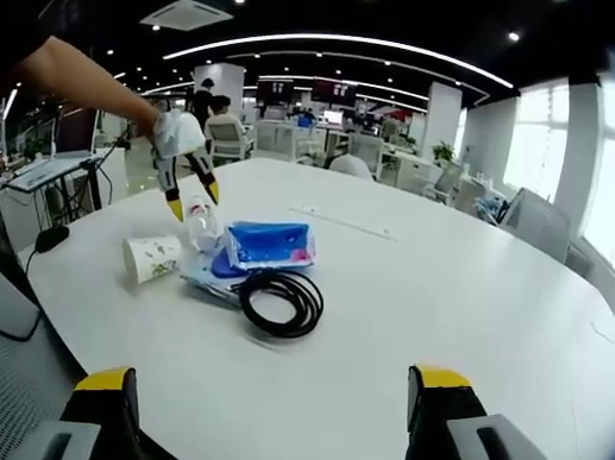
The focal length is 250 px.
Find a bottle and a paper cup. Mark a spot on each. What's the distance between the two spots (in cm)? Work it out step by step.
Bottle: at (201, 222), depth ≈ 43.0 cm
Paper cup: at (151, 258), depth ≈ 33.1 cm
Offset across the image ≈ 8.0 cm
Depth offset = 43.0 − 33.1 = 9.9 cm
Total distance = √(offset across the image² + depth offset²) = √(8.0² + 9.9²) = 12.7 cm
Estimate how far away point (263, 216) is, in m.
0.591
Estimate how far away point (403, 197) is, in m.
0.907
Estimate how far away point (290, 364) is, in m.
0.261
